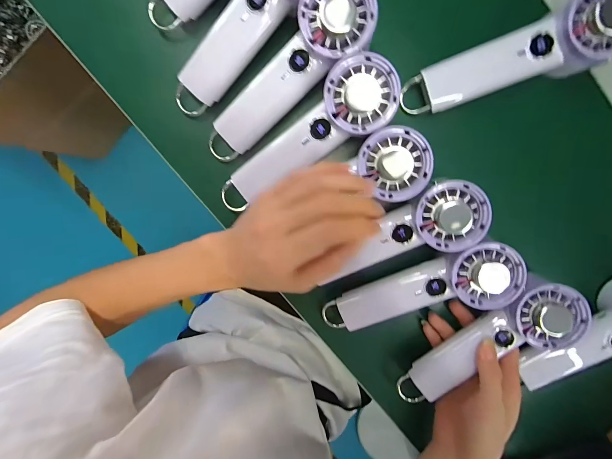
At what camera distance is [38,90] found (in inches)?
25.16

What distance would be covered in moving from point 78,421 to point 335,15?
0.33 metres

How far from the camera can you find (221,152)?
0.32m

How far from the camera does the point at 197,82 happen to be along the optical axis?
0.29 metres

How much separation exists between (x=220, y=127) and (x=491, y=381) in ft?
1.19

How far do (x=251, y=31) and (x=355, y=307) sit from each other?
11.22 inches

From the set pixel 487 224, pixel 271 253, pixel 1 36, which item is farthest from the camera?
pixel 1 36

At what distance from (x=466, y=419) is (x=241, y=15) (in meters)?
0.44

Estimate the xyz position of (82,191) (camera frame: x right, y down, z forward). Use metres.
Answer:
(-0.815, -0.139, 1.116)

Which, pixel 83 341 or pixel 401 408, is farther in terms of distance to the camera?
pixel 401 408

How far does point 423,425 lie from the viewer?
364mm

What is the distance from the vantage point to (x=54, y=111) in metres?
0.69

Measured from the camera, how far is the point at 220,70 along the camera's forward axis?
0.949 feet

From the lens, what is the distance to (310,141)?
11.19 inches

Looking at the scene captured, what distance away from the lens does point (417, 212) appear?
10.96 inches

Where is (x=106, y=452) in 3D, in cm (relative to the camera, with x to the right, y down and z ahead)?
(-11.1, 12.4, 17.0)

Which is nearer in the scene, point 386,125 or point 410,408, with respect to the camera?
point 386,125

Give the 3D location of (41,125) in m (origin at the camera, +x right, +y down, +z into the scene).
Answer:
(-0.612, -0.241, 0.707)

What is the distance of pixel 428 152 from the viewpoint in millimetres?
260

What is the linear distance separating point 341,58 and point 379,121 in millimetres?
62

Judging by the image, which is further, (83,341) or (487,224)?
(487,224)

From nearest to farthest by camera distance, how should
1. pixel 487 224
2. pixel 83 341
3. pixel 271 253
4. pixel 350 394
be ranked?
pixel 271 253 → pixel 83 341 → pixel 487 224 → pixel 350 394

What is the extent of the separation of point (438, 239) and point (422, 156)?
0.08 m
